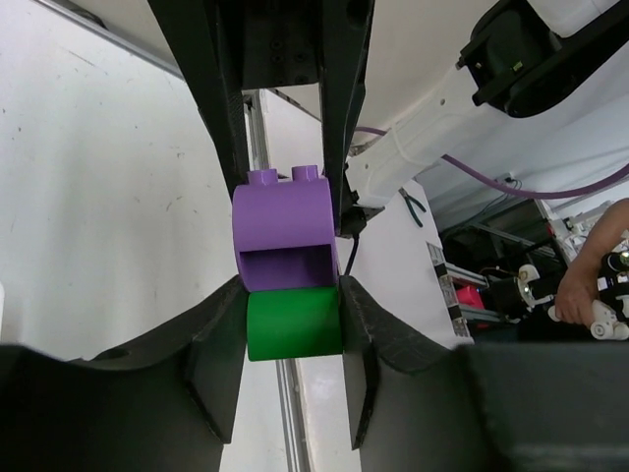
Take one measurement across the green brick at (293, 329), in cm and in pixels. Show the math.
True size: about 2.3 cm
Edge pixels: (290, 289), (296, 357)
Size in pixels = sqrt((296 - 290)^2 + (357 - 289)^2) = 68 px
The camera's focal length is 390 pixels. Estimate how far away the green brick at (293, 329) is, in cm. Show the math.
Depth = focal length * true size / size in pixels = 390 * 2.3 / 68 = 13.2 cm
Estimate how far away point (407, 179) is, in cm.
47.7
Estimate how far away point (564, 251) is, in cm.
206.2
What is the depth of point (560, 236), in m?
2.184
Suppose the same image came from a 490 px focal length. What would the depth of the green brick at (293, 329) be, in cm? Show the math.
Depth = focal length * true size / size in pixels = 490 * 2.3 / 68 = 16.6 cm
